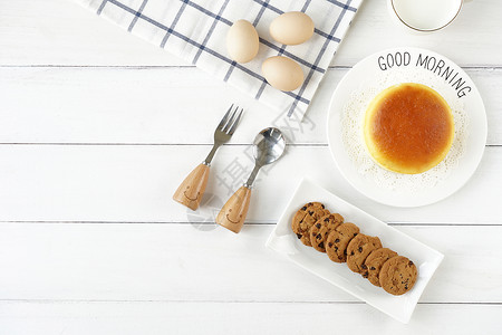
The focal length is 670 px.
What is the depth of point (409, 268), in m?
0.862
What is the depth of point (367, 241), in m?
0.862
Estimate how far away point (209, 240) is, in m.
0.906
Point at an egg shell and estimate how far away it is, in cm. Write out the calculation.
Location: (242, 41)
Edges: (241, 20), (243, 61)
Span in pixels = sqrt((243 - 241)^2 + (61 - 20)^2) = 41 px
Real span ≈ 5.3 cm
Distance from the camera = focal length * real span / span in pixels = 670 * 5.3 / 41 = 86.6 cm
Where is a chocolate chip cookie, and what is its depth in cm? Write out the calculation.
Location: (307, 220)
Edges: (298, 237), (317, 202)
Span in pixels = sqrt((317 - 298)^2 + (237 - 202)^2) = 40 px
Real span ≈ 5.2 cm
Distance from the camera = focal length * real span / span in pixels = 670 * 5.2 / 40 = 87.1 cm
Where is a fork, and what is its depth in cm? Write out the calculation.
Location: (202, 170)
Edges: (183, 204), (238, 106)
Span in pixels = sqrt((238 - 183)^2 + (204 - 106)^2) = 112 px
Real span ≈ 14.7 cm
Distance from the camera = focal length * real span / span in pixels = 670 * 14.7 / 112 = 87.9 cm
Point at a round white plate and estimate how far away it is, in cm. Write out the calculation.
Location: (405, 66)
Edges: (372, 55), (449, 194)
Span in pixels = sqrt((449 - 372)^2 + (194 - 55)^2) = 159 px
Real span ≈ 20.9 cm
Distance from the camera = focal length * real span / span in pixels = 670 * 20.9 / 159 = 88.1 cm
